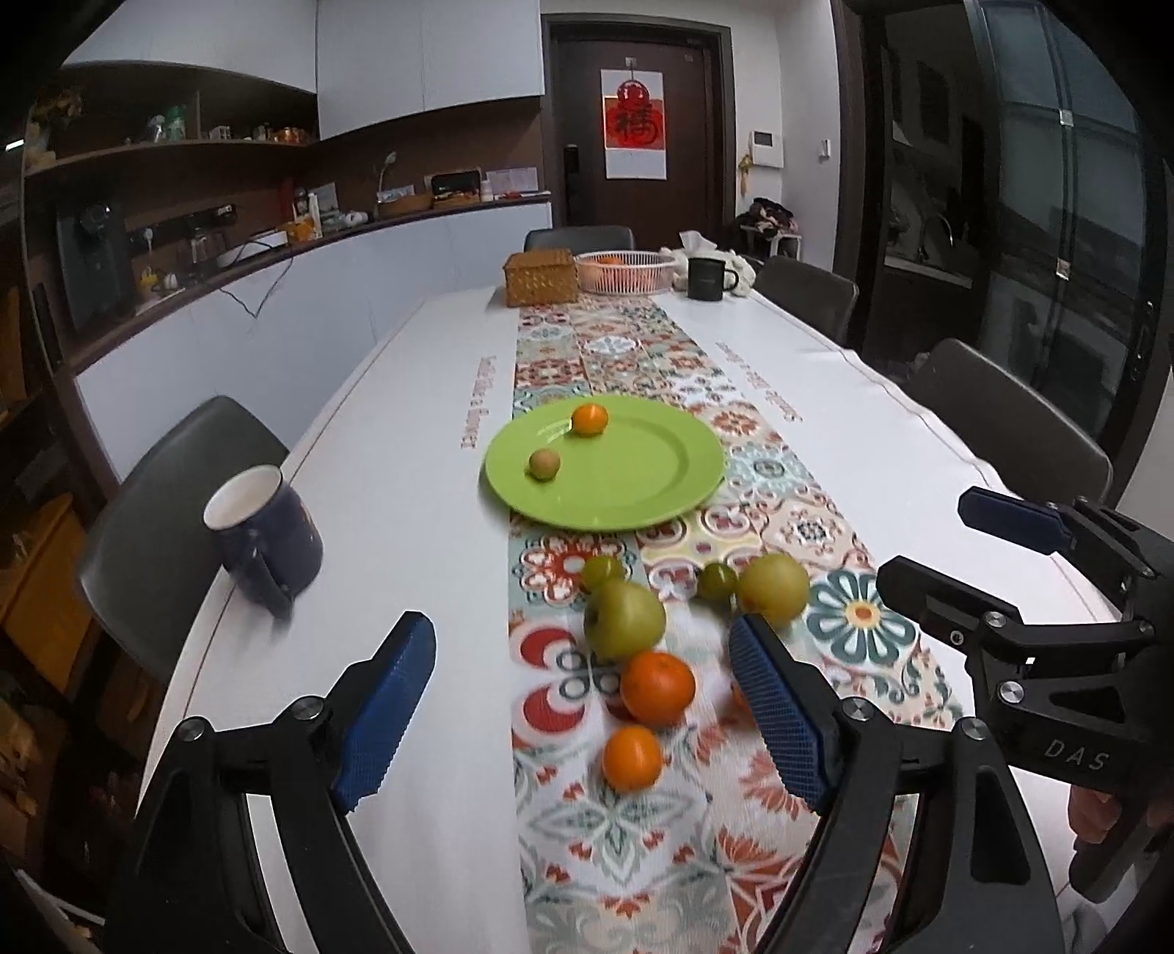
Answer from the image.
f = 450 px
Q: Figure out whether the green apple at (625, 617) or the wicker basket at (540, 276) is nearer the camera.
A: Looking at the wicker basket at (540, 276) and the green apple at (625, 617), what sits nearer the lens is the green apple.
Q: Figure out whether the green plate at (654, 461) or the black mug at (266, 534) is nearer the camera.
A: Looking at the black mug at (266, 534) and the green plate at (654, 461), what sits nearer the lens is the black mug.
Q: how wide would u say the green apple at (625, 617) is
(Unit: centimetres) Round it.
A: Edge to edge, the green apple at (625, 617) spans 5 centimetres.
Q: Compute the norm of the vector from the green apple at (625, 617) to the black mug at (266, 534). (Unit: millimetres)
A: As the crow flies, the green apple at (625, 617) to the black mug at (266, 534) is 256 millimetres.
